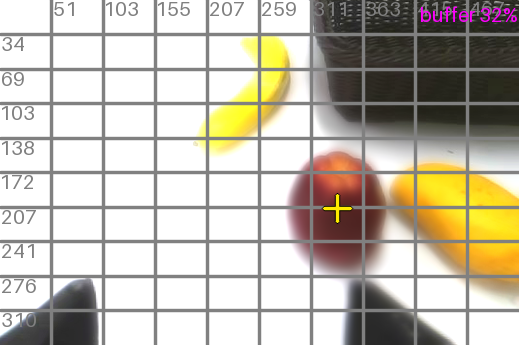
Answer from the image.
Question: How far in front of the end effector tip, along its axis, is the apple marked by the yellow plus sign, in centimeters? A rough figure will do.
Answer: 19

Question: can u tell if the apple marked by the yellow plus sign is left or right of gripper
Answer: right

